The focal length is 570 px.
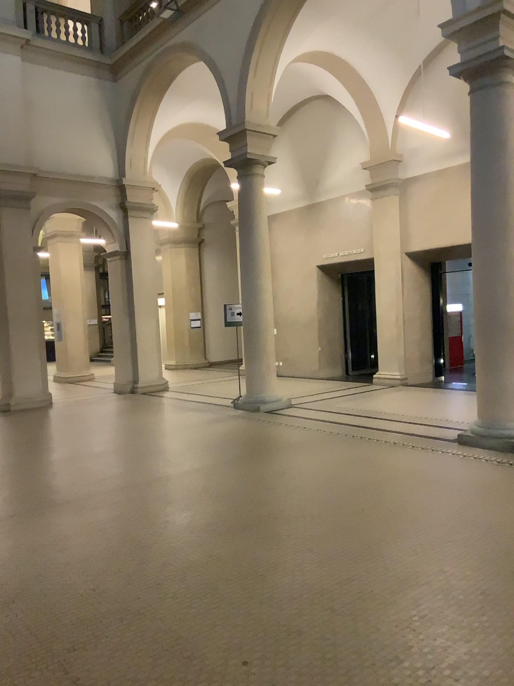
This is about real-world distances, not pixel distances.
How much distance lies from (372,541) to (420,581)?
598 millimetres

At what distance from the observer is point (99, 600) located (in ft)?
10.5

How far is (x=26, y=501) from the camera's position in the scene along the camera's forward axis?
4871 millimetres

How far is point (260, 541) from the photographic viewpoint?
12.8ft

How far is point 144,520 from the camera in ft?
14.4

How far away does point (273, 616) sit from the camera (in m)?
2.95

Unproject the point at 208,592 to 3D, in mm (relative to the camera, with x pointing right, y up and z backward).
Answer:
(-267, -1457, -3225)

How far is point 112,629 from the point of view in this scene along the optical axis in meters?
2.89

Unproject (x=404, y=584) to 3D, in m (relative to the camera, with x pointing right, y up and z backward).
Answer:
(0.84, -1.41, -3.21)

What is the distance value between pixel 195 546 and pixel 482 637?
1.90 meters

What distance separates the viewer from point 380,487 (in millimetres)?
4855

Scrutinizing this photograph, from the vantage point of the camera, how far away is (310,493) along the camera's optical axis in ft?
15.8

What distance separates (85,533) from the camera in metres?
4.16

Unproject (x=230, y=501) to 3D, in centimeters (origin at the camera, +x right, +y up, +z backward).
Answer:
(-21, -138, -475)
